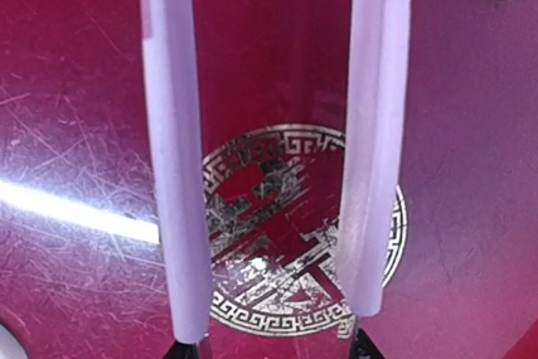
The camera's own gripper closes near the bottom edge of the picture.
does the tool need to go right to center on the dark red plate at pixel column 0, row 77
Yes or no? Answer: No.
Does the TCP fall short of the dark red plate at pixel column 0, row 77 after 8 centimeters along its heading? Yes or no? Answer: No.
